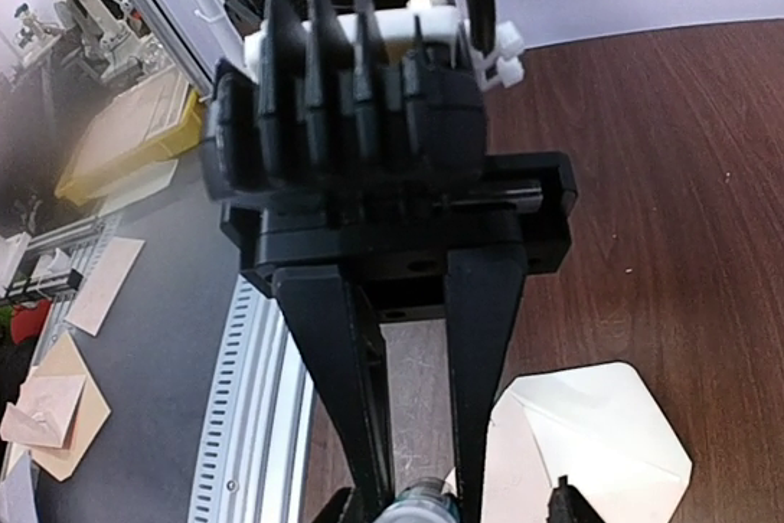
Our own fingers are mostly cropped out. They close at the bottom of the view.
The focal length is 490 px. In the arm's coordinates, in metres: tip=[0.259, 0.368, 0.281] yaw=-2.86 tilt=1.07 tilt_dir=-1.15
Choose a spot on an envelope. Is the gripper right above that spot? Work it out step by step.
Envelope: at (590, 425)
Where the gripper would land: (456, 512)
Offset right in the image ≈ 0.037 m
Offset up in the image ≈ 0.086 m
Image right, in the arm's axes = (cos(yaw), sin(yaw)) = (cos(-2.86), sin(-2.86)) = (-0.961, -0.278)
Image up, in the arm's axes = (-sin(yaw), cos(yaw)) = (0.278, -0.961)
Move = offset right · image right + offset up · image up = 0.037 · (-0.961, -0.278) + 0.086 · (0.278, -0.961) = (-0.012, -0.093) m
Target = tip + move = (0.259, 0.368) + (-0.012, -0.093) = (0.247, 0.275) m
Length of the move = √((-0.012)² + (-0.093)²) = 0.094 m
Lined up (within 0.02 m)? 0.094 ≥ 0.02, so no
